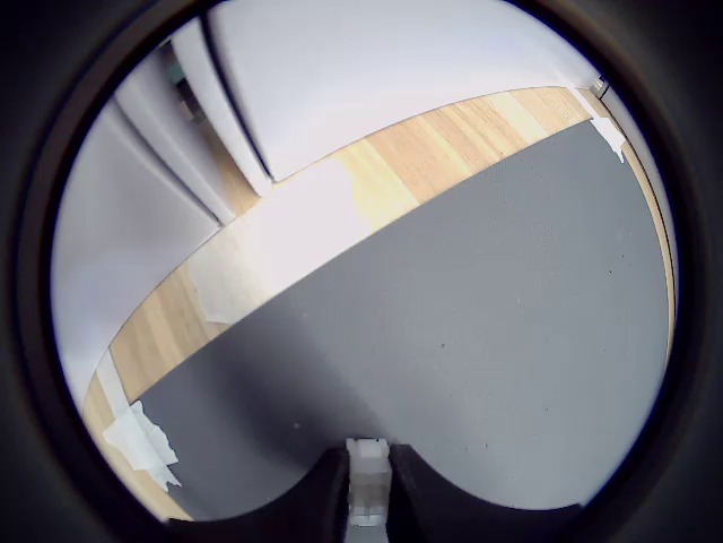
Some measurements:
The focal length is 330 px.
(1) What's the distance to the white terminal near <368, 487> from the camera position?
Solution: The white terminal near <368, 487> is at a depth of 2.5 inches.
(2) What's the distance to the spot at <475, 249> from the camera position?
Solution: The spot at <475, 249> is at a depth of 3.8 inches.
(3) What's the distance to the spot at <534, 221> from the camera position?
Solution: The spot at <534, 221> is at a depth of 3.9 inches.
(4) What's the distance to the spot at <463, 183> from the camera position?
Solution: The spot at <463, 183> is at a depth of 4.0 inches.
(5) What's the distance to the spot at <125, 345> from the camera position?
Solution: The spot at <125, 345> is at a depth of 3.4 inches.
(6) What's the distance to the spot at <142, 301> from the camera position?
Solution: The spot at <142, 301> is at a depth of 3.5 inches.
